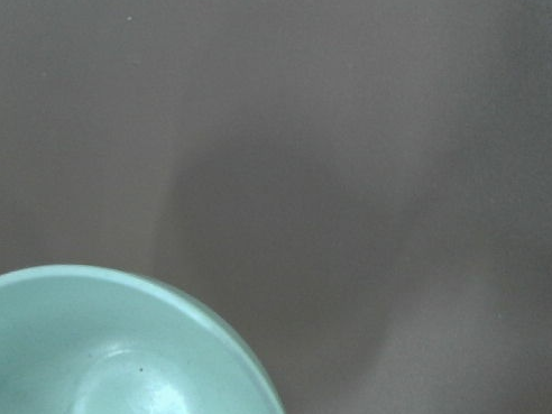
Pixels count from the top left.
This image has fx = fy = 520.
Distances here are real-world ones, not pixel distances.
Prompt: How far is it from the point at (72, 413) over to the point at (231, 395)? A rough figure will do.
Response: My estimate is 68 millimetres.

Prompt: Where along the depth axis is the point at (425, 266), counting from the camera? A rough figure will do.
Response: Approximately 241 millimetres.

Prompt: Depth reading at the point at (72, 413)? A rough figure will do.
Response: Around 202 millimetres.

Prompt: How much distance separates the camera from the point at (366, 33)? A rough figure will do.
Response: Estimated at 258 millimetres.

